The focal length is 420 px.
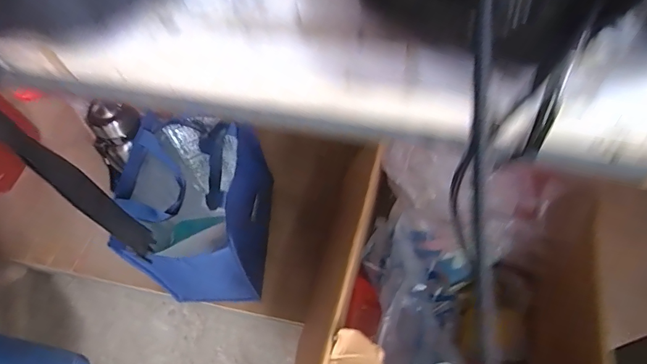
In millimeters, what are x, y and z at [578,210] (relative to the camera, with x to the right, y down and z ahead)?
(321, 36, 532)

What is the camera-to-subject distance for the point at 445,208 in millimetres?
622

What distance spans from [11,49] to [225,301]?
1.897 feet

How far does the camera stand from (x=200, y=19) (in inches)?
9.80

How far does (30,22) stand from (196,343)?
2.601 ft

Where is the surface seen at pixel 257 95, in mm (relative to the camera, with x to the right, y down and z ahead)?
(-36, -47, 230)

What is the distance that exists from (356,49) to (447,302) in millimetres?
493

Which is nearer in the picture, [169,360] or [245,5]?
[245,5]

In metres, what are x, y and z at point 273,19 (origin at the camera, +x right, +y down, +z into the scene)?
(-0.029, -0.094, 0.244)

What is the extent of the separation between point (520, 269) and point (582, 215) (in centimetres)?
11.9

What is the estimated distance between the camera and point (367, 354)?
0.445 meters

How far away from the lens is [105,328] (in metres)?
0.899

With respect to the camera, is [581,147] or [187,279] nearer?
[581,147]

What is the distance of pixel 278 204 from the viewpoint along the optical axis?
87.3cm

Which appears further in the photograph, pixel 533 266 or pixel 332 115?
pixel 533 266

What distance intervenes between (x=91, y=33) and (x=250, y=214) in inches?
21.91

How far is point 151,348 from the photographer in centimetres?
87.8

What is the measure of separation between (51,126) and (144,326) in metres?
0.488

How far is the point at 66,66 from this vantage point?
9.49 inches

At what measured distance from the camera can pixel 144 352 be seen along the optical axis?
2.865 ft

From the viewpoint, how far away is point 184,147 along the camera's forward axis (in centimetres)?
76.9

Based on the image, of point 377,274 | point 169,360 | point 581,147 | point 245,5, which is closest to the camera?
point 581,147

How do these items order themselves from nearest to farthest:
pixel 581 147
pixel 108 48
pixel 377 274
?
pixel 581 147, pixel 108 48, pixel 377 274
